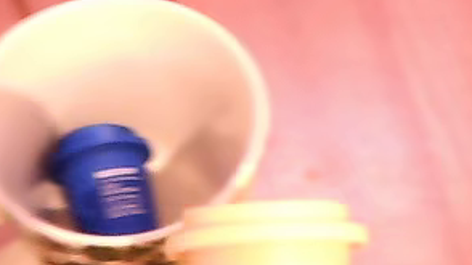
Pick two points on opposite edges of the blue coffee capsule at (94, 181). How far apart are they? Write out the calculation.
Real span ≈ 2.9 cm
Endpoints: (60, 186), (149, 174)
Span in pixels = √((149 − 60)² + (186 − 174)²) = 90 px
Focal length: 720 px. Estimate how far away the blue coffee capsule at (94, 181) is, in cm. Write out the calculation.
Depth = focal length × real span ÷ span in pixels = 720 × 2.9 ÷ 90 = 23.2 cm
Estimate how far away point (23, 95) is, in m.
0.217
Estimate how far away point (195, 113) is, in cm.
23.9
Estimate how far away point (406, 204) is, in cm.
27.9
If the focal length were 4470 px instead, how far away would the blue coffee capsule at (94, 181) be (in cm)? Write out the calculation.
Depth = focal length × real span ÷ span in pixels = 4470 × 2.9 ÷ 90 = 144.0 cm
